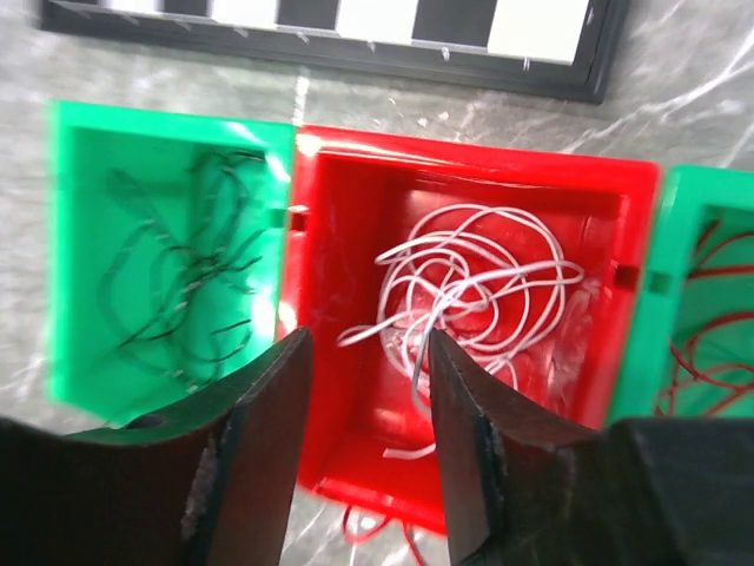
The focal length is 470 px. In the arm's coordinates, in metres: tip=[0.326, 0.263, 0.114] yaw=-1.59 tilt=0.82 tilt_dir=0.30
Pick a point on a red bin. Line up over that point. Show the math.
Red bin: at (342, 224)
Going straight down, the gripper lands at: (434, 299)
Error right in the image ≈ -0.027 m
Error up in the image ≈ 0.036 m
Image right, in the arm's axes = (cos(yaw), sin(yaw)) = (cos(-1.59), sin(-1.59)) = (-0.019, -1.000)
Image up, in the arm's axes = (-sin(yaw), cos(yaw)) = (1.000, -0.019)
Move = error right × image right + error up × image up = -0.027 × (-0.019, -1.000) + 0.036 × (1.000, -0.019) = (0.037, 0.026) m
Target = tip + move = (0.326, 0.263) + (0.037, 0.026) = (0.363, 0.289) m
Distance to move = √(0.037² + 0.026²) = 0.045 m
Lined up before the move (within 0.02 m)? 0.045 ≥ 0.02, so no
